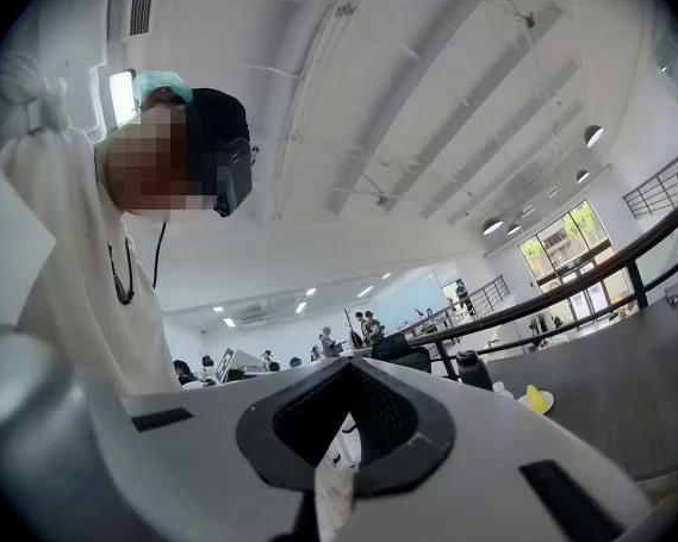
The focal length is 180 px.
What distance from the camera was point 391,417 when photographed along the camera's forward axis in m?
0.07

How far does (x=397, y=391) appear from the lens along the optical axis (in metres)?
0.07

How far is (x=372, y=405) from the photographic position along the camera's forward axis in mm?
82

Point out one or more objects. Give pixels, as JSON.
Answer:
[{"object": "pale dish", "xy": [549, 405]}]

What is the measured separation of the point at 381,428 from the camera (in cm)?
7.1

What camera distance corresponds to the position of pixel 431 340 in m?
1.06

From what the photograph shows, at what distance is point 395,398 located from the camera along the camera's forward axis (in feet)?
0.22

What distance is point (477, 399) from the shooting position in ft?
0.17
